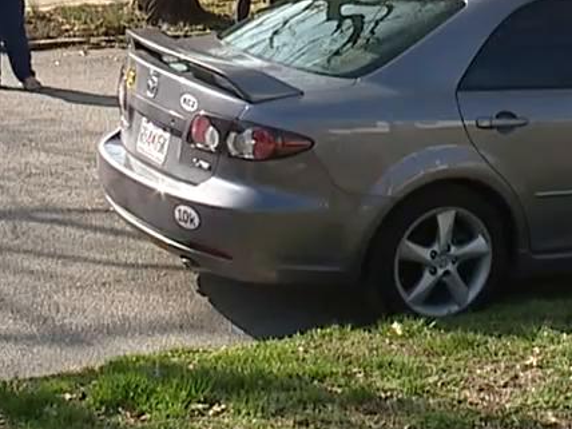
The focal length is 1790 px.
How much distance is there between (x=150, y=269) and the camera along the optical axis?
8.56 metres

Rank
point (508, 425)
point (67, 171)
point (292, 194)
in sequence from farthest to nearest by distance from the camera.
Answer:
point (67, 171), point (292, 194), point (508, 425)

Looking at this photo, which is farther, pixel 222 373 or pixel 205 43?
pixel 205 43

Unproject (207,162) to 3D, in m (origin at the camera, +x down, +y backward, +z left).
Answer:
(-0.22, -7.48, 0.33)

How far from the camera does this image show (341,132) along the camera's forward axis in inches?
290

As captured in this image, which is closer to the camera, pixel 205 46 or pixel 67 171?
pixel 205 46

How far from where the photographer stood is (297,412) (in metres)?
6.23

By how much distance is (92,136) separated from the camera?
1140 cm

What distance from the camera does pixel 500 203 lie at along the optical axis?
783 centimetres

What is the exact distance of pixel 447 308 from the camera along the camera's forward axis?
25.5 ft

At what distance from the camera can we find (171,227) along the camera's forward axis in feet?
25.0

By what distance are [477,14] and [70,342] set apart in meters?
2.28

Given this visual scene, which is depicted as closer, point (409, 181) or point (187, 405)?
point (187, 405)

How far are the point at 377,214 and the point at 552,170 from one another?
0.89 m

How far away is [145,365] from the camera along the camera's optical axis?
6755 millimetres

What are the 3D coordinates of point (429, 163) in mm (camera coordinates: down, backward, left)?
(-212, -7528, -594)

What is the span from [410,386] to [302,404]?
1.45ft

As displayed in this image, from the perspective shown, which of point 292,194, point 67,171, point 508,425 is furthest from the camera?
point 67,171

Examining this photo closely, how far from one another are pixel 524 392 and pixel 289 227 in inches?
50.9

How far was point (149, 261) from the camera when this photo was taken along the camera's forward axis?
8.69 m

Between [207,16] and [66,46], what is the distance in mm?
1525

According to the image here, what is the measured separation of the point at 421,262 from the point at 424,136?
0.56m

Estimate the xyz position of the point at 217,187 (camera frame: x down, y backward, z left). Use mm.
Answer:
(-110, -7417, 285)
